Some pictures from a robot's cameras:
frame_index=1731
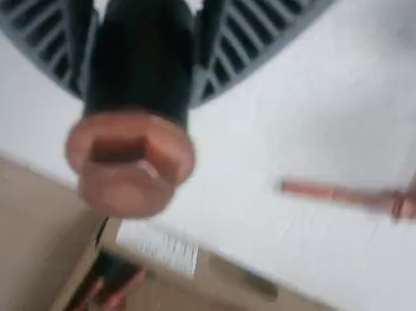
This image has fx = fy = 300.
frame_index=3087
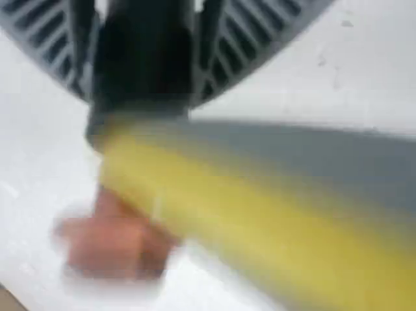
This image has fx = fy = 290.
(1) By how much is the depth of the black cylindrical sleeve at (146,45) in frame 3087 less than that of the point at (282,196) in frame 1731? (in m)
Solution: 0.233
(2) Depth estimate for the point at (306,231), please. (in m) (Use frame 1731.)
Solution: 0.294
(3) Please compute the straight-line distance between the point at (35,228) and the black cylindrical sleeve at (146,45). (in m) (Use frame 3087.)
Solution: 0.227
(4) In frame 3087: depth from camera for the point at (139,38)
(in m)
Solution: 0.082
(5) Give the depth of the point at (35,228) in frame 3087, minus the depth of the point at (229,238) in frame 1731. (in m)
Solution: -0.053
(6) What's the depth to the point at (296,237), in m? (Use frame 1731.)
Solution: 0.292
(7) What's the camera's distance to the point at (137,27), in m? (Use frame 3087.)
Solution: 0.082
